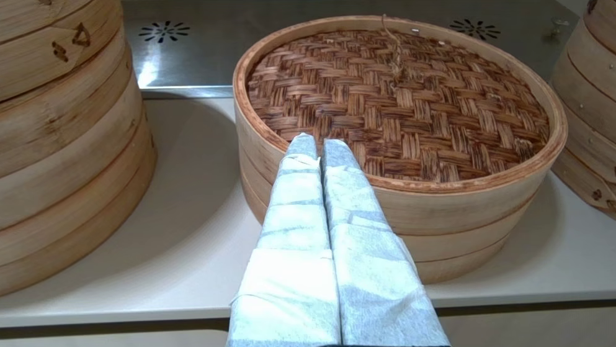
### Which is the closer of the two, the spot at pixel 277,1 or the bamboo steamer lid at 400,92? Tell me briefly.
The nearer one is the bamboo steamer lid at 400,92.

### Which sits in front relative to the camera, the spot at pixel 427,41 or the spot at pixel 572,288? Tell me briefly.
The spot at pixel 572,288, it seems.

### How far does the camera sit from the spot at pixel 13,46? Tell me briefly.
About 22.0 centimetres.

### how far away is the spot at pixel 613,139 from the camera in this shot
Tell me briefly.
About 37.9 centimetres from the camera.

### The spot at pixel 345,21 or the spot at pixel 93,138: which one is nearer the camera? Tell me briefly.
The spot at pixel 93,138 is nearer the lens.

